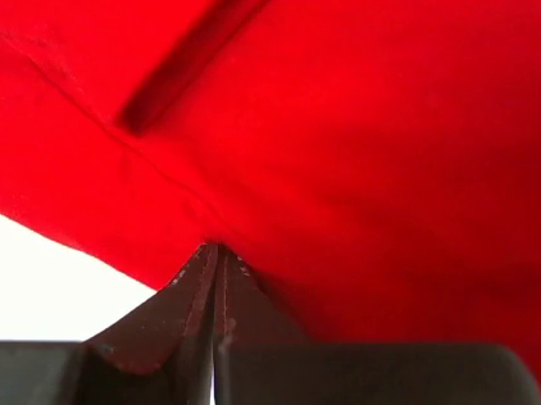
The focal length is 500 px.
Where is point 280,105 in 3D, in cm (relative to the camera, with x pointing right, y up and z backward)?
(0.2, 2.4, -12.3)

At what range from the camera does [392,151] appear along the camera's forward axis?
0.376 feet

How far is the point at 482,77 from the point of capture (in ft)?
0.347

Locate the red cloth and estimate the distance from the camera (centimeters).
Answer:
[405,123], 11.3 centimeters

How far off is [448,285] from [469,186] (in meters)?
0.024

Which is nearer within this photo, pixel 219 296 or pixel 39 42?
pixel 219 296

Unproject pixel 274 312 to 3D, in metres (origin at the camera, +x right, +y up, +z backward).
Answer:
(0.001, -0.021, -0.098)

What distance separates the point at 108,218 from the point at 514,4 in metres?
0.117

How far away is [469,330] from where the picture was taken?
120 millimetres

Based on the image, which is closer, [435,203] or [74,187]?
[435,203]

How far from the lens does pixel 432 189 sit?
0.371 ft

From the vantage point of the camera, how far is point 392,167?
0.115 metres

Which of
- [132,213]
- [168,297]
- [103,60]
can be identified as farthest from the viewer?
[132,213]

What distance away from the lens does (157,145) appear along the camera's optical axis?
0.138 meters

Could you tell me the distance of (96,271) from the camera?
0.180 m

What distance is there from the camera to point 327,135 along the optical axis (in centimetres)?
12.0

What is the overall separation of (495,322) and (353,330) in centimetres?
3.3

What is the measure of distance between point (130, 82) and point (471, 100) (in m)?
0.079
